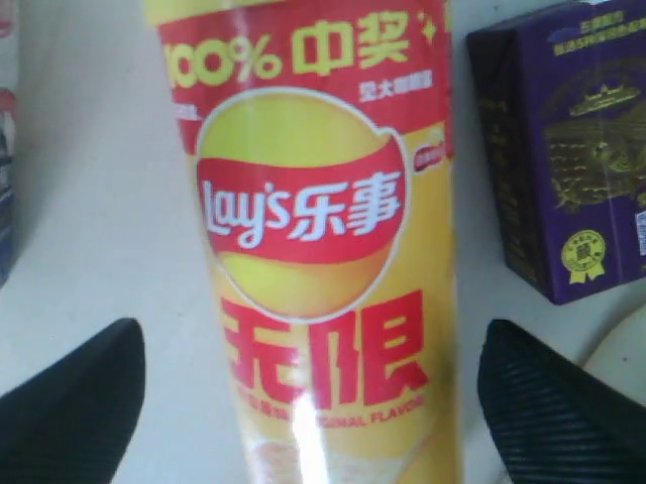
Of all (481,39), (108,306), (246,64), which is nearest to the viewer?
(246,64)

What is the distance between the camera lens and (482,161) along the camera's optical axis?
0.561 feet

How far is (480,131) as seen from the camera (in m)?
0.17

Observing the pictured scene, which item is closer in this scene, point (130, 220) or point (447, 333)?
point (447, 333)

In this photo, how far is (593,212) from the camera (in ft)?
0.48

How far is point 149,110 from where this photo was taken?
0.499 ft

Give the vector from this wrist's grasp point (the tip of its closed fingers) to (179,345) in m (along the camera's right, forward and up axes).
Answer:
(-0.050, 0.056, -0.012)

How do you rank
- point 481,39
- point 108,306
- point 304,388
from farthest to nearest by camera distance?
1. point 108,306
2. point 481,39
3. point 304,388

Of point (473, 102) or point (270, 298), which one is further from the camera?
point (473, 102)

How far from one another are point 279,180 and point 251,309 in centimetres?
3.1

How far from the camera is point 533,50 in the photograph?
0.13 m

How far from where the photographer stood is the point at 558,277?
15.1 cm

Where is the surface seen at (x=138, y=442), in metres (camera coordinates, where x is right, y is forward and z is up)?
(-0.025, 0.069, -0.031)

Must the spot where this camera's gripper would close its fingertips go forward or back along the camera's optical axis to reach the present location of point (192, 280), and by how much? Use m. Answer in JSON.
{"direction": "forward", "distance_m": 0.050}

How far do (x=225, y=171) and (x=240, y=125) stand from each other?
1.1 centimetres

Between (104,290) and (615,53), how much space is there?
169 millimetres

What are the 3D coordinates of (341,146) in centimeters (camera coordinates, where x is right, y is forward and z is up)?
(0.4, 9.5, 1.4)

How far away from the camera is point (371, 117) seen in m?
0.10

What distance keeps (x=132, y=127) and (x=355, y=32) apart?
9.0 centimetres

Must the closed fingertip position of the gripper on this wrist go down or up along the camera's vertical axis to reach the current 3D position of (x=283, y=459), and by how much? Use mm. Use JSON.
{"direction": "down", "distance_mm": 27}

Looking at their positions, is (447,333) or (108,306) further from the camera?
(108,306)

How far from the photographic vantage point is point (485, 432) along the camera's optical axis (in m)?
0.07

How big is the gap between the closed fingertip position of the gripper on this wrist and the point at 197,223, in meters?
0.07

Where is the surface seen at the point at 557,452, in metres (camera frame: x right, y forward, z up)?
(0.031, 0.067, -0.031)

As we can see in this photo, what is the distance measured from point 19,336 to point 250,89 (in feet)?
0.43

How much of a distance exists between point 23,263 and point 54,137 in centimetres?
4.3

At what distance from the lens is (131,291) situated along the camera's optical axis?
169 mm
